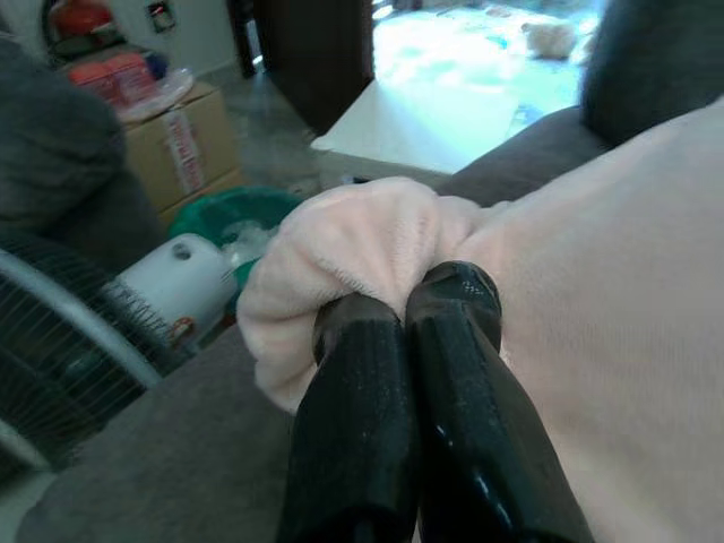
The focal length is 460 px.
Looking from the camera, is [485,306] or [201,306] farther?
[201,306]

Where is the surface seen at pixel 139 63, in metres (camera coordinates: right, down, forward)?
(-0.425, -0.392, 0.870)

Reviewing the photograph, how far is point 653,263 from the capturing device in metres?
0.099

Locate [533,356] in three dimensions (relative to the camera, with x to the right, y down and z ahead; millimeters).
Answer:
(37, 19, 99)

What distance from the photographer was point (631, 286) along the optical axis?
0.099 m

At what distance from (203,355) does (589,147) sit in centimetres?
42.4

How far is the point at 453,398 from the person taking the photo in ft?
0.197

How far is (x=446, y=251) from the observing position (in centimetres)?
10.6

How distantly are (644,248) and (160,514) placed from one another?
0.807ft

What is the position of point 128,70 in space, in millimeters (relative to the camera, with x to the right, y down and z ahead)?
(-440, -374, 858)

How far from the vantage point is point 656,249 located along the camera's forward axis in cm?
10.0

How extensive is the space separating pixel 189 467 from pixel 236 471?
26mm

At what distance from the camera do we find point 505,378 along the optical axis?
6.4 centimetres

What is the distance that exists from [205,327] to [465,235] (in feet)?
1.698

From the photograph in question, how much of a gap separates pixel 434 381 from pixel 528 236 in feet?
0.190

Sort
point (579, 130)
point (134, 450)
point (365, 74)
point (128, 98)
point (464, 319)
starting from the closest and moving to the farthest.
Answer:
point (464, 319) → point (134, 450) → point (579, 130) → point (128, 98) → point (365, 74)

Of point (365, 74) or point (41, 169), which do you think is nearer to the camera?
point (41, 169)

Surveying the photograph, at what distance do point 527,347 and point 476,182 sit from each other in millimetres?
367

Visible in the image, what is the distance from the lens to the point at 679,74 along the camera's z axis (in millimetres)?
395

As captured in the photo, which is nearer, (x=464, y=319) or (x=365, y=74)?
(x=464, y=319)

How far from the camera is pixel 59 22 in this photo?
123.1 cm

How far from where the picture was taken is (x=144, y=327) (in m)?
0.427

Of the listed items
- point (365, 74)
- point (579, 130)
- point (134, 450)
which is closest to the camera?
point (134, 450)
